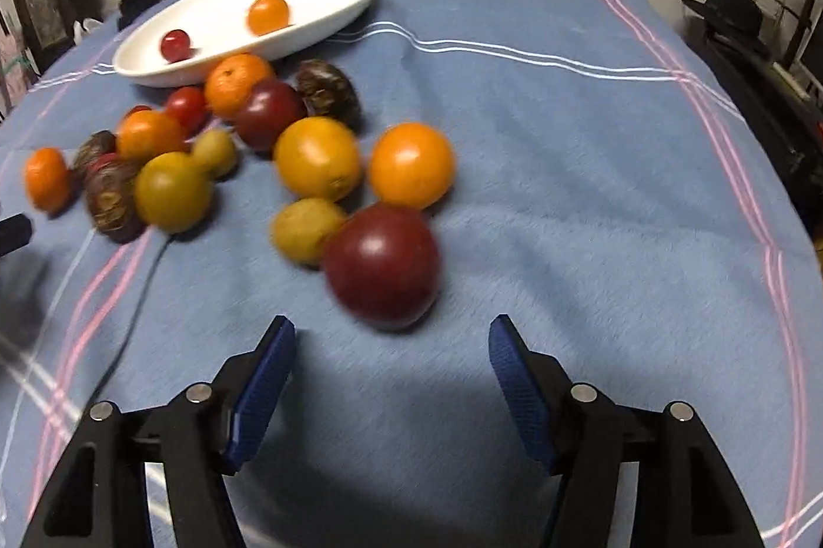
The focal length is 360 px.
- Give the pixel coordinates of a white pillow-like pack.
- The camera can't see the white pillow-like pack from here.
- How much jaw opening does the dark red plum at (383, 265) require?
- 3.8 cm
